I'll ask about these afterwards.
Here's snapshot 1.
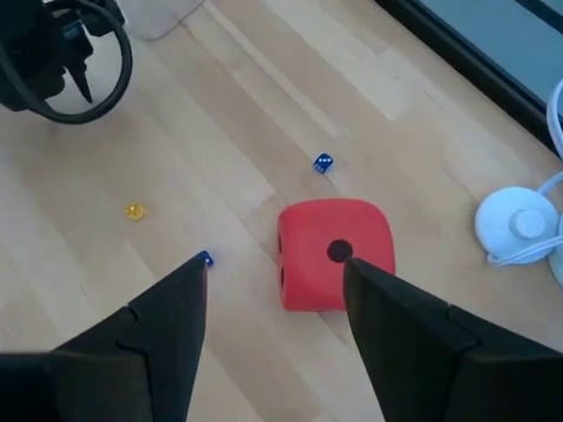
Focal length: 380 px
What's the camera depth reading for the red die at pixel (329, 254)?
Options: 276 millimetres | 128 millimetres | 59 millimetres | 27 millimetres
276 millimetres

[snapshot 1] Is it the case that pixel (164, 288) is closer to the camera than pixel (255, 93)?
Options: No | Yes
Yes

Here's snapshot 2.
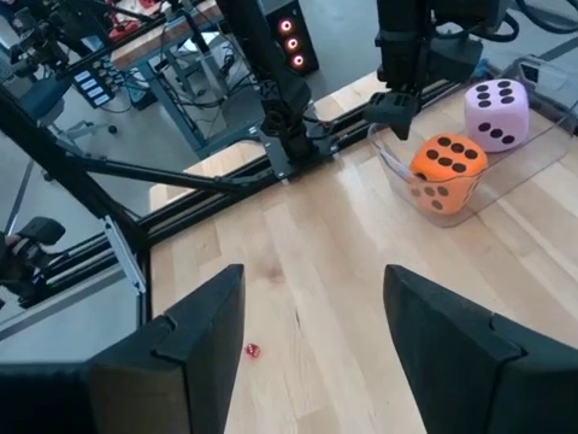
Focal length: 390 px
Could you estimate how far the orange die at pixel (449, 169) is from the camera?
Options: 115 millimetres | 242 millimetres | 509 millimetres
509 millimetres

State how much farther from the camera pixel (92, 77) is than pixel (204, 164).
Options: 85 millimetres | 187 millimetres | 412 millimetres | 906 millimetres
906 millimetres

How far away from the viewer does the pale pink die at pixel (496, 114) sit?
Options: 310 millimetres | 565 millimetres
565 millimetres

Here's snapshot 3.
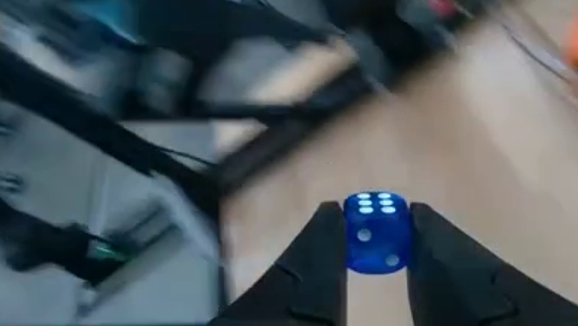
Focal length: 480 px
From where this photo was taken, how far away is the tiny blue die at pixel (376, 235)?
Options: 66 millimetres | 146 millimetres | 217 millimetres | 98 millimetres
98 millimetres

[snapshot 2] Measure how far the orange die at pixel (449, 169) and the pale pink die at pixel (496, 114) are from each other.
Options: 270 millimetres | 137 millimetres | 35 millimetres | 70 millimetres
137 millimetres

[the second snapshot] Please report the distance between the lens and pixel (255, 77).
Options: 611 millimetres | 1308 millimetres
611 millimetres

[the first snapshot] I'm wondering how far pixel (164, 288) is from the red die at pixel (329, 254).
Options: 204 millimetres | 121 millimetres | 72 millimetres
204 millimetres

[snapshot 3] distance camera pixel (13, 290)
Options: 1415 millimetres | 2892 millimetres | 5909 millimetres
2892 millimetres

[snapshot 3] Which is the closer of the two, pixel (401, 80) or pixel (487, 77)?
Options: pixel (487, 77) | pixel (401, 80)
pixel (487, 77)

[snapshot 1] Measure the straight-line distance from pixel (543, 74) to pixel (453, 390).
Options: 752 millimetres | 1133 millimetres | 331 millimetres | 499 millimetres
499 millimetres

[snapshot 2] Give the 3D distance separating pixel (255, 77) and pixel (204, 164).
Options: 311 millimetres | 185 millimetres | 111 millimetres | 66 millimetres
311 millimetres

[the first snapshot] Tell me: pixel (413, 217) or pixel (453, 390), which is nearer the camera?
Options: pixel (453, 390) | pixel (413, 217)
pixel (453, 390)

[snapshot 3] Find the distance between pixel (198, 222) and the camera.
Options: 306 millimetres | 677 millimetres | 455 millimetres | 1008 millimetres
677 millimetres

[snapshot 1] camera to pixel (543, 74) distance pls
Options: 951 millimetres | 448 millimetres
448 millimetres

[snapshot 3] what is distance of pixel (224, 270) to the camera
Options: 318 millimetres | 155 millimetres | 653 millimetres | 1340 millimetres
653 millimetres

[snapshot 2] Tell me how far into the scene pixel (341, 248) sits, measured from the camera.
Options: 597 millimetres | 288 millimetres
597 millimetres

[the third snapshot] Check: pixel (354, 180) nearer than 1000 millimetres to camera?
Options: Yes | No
Yes

